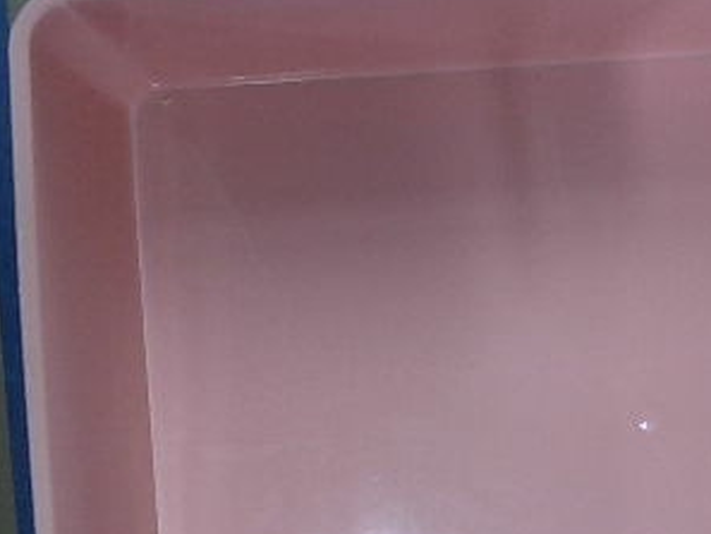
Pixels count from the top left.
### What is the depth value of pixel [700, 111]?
342 mm

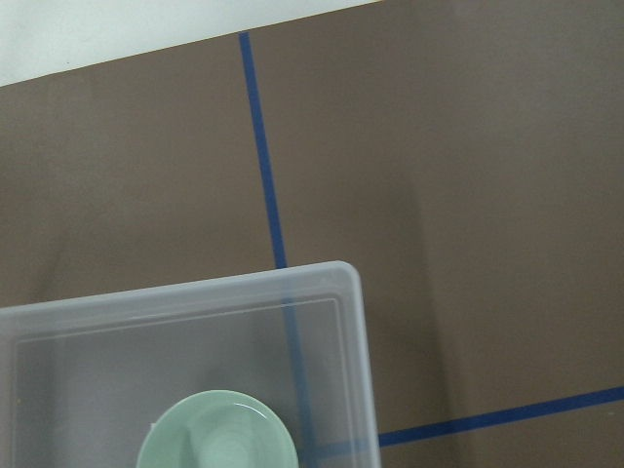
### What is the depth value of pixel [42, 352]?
418 mm

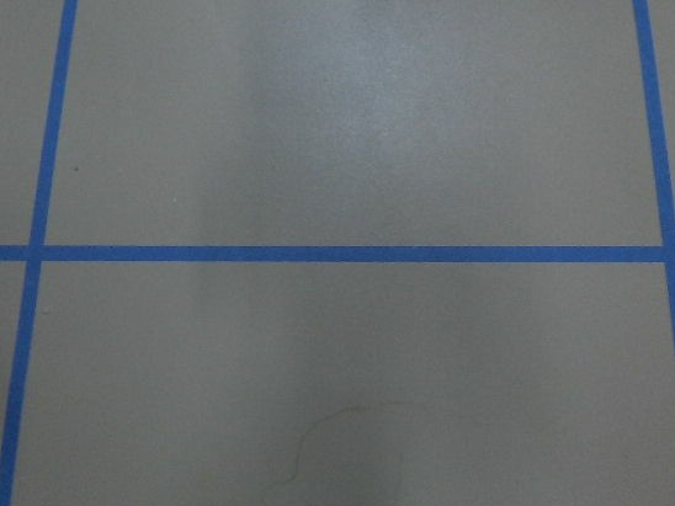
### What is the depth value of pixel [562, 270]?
351 mm

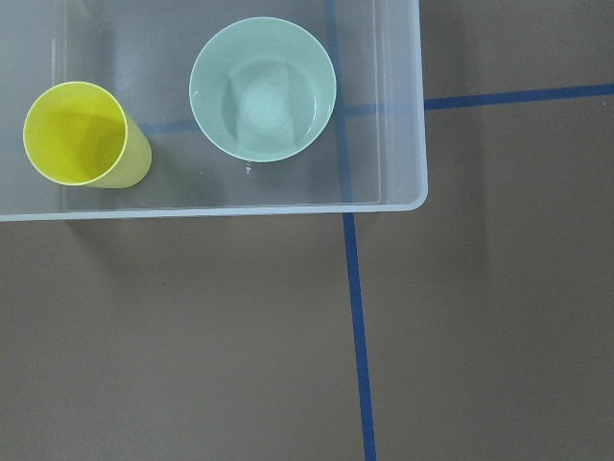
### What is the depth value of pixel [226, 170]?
407 mm

